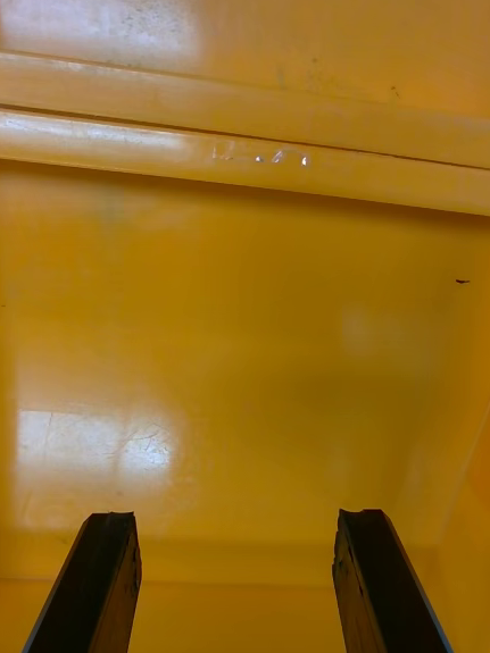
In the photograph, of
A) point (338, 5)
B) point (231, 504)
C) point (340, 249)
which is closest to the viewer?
point (338, 5)

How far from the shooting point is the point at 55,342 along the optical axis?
0.227 metres

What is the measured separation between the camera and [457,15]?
0.610 feet

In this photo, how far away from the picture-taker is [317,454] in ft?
0.878

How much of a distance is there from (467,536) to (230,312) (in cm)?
20.7

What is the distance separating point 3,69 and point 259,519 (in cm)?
26.3

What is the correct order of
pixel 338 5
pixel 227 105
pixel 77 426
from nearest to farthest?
1. pixel 227 105
2. pixel 338 5
3. pixel 77 426

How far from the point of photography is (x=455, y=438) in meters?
0.273

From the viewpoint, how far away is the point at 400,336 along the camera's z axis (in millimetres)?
243

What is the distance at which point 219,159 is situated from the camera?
0.141m

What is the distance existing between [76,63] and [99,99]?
0.46 inches

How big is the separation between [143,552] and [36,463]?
90mm

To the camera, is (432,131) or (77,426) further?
(77,426)

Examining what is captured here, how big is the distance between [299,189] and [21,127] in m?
0.089

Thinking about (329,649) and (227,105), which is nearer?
(227,105)

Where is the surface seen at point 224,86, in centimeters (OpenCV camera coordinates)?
(-0.6, -7.3, 13.3)

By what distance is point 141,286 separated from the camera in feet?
0.721

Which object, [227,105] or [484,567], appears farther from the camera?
[484,567]

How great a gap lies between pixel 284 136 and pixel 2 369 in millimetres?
185

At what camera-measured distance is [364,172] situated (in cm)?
14.5

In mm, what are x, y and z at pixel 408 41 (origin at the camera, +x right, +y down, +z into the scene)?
(71, -123, 188)

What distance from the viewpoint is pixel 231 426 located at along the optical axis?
0.835ft

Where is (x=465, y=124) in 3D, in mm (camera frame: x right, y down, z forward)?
(71, -66, 143)
